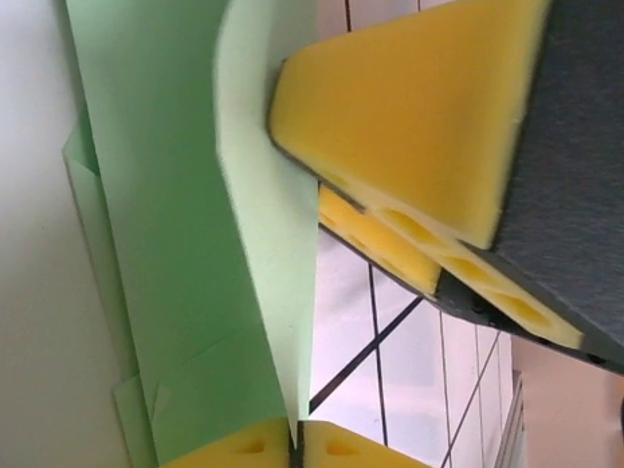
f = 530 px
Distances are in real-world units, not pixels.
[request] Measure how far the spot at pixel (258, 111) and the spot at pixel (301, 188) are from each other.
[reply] 16 mm
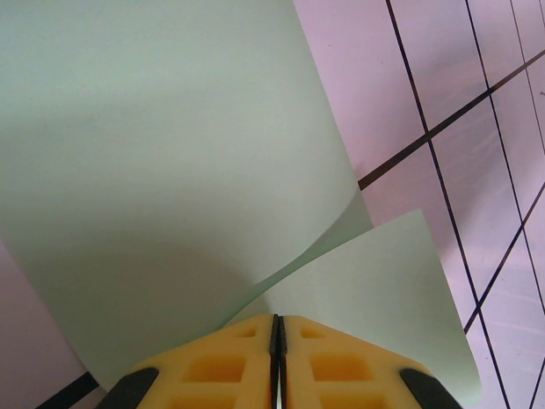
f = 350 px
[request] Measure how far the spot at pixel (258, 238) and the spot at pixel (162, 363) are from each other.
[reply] 44 mm
